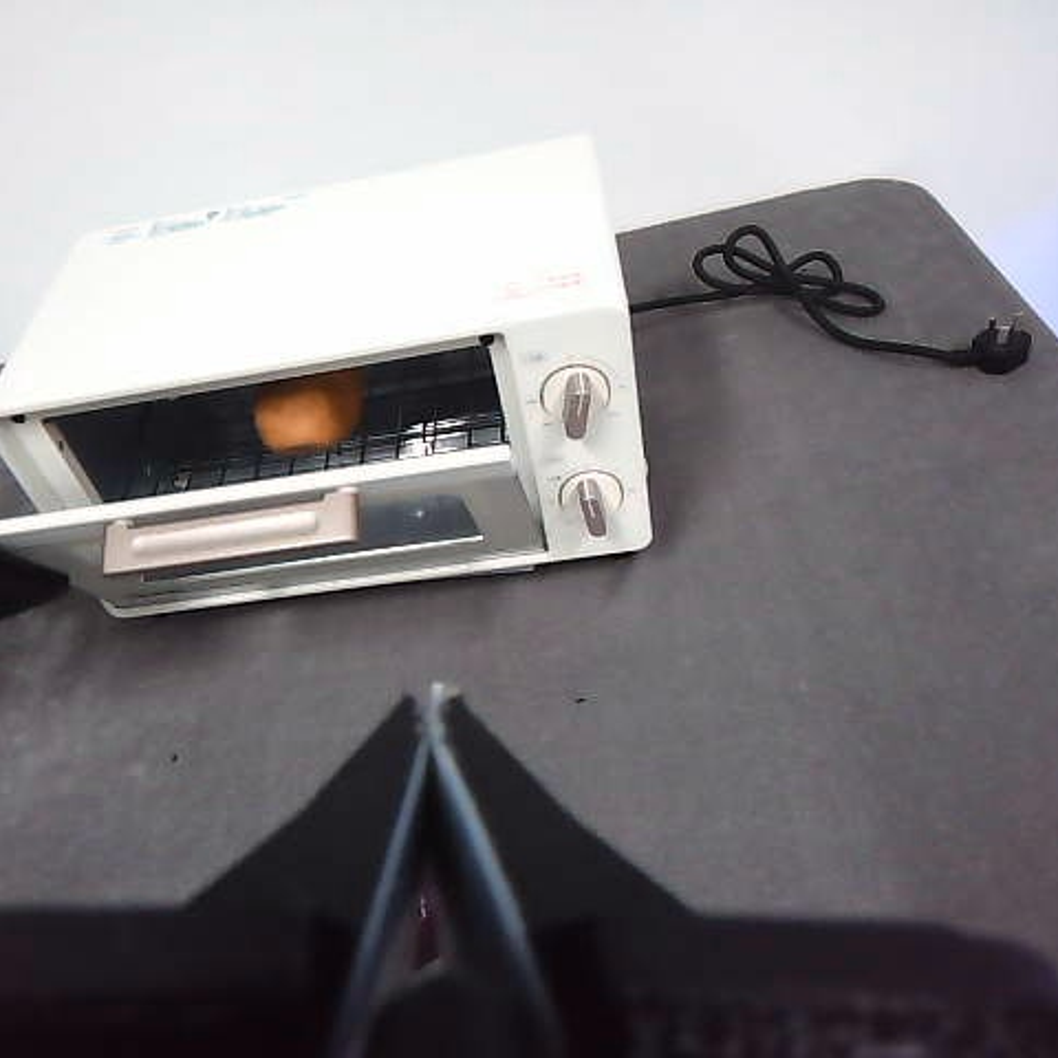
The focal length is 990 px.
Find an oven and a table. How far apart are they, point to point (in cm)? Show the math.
Oven: pixel (331, 243), depth: about 60.4 cm
Table: pixel (821, 664), depth: about 55.7 cm
Offset across the image: about 37.4 cm
Depth offset = 60.4 - 55.7 = 4.7 cm
Straight-line distance = sqrt(offset across the image^2 + depth offset^2) = sqrt(37.4^2 + 4.7^2) = 37.7 cm
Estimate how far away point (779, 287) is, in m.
0.801
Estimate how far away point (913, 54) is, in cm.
84.6
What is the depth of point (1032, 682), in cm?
52.2
